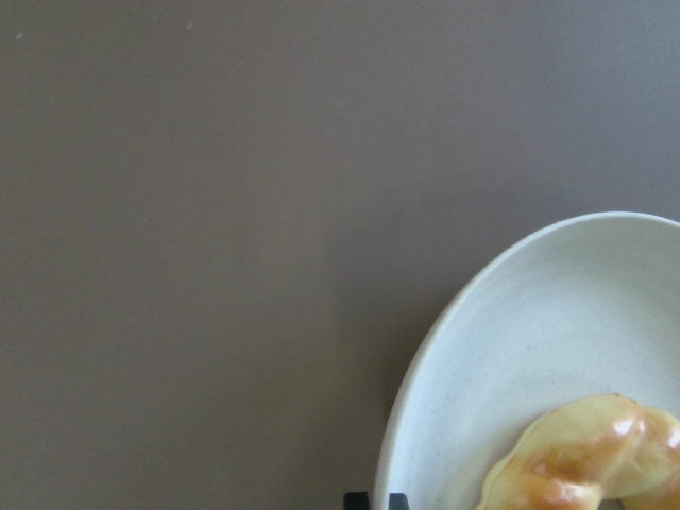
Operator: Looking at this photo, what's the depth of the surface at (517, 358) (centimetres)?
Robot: 18
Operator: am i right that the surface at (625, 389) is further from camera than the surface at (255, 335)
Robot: Yes.
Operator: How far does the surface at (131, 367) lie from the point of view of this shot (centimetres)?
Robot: 16
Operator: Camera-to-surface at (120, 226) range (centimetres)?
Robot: 16
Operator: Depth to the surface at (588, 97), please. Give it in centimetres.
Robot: 19
